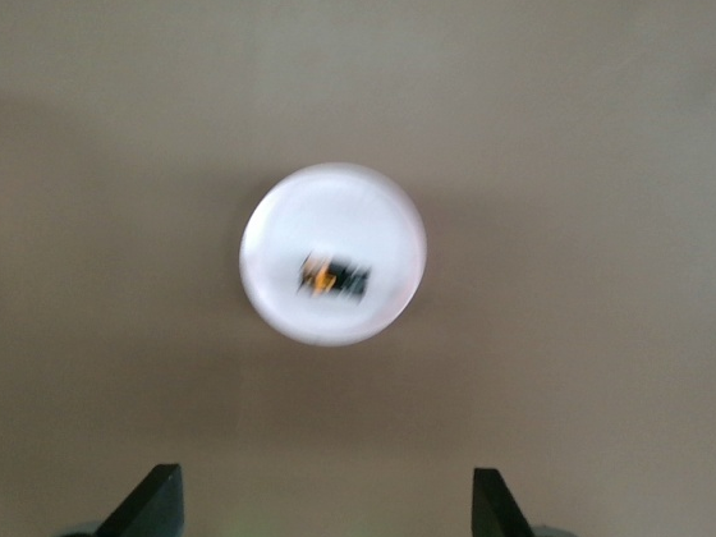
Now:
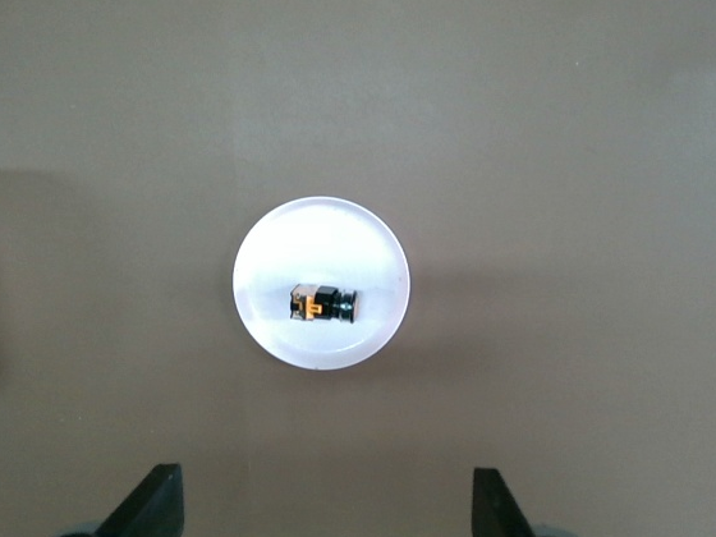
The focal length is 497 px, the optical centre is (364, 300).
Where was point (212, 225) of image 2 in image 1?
[225, 184]
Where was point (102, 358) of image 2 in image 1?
[96, 311]
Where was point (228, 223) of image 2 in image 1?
[241, 183]
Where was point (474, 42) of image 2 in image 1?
[526, 20]
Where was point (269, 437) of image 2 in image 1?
[263, 402]
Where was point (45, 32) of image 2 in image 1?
out of view
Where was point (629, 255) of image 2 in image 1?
[640, 259]
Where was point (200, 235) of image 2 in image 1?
[210, 194]
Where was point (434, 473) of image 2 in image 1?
[420, 446]
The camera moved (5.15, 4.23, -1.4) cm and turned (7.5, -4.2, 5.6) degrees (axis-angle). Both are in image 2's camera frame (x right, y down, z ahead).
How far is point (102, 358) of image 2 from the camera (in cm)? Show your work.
Same point in image 1: (96, 311)
Lens distortion: small
Corrected for the turn = (96, 311) rotated by (-7.5, 4.2, -5.6) degrees = (143, 399)
Shift in x = 143 - 102 = 41 px
Pixels from centre = 143 - 364 = -221 px
Depth = (focal length * move right - pixels from centre * move ahead) / shift = (497 * 5.15 - (-221) * (-1.4)) / 41 = (2559.55 - 309.4) / 41 = 2250.15 / 41 = 54.9 cm
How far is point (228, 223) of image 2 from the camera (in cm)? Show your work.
Same point in image 1: (241, 183)
Lens distortion: small
Corrected for the turn = (241, 183) rotated by (-7.5, 4.2, -5.6) degrees = (274, 261)
Shift in x = 274 - 228 = 46 px
Pixels from centre = 274 - 364 = -90 px
Depth = (focal length * move right - pixels from centre * move ahead) / shift = (497 * 5.15 - (-90) * (-1.4)) / 46 = (2559.55 - 126) / 46 = 2433.55 / 46 = 52.9 cm
